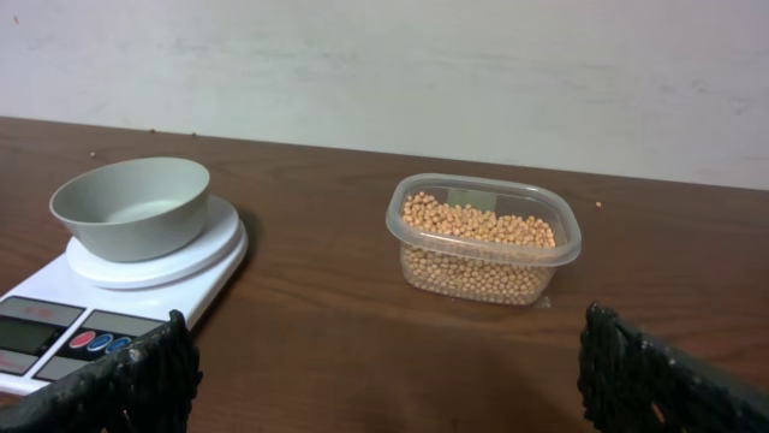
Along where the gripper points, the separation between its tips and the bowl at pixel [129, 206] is 0.267 m.
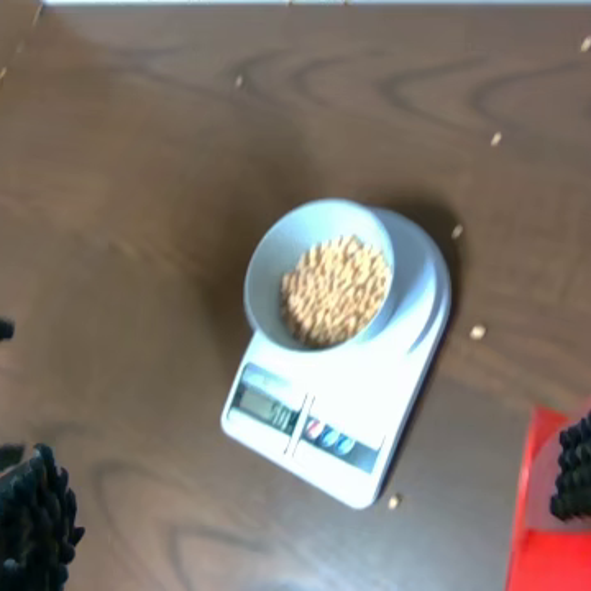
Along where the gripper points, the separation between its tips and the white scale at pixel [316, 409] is 0.277 m.
